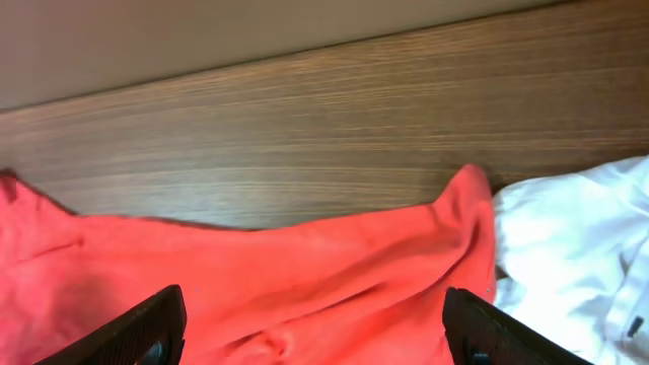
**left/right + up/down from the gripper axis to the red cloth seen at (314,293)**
0.2 inches to the left / 4.7 inches down

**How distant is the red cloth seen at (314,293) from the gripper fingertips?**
7.0 inches

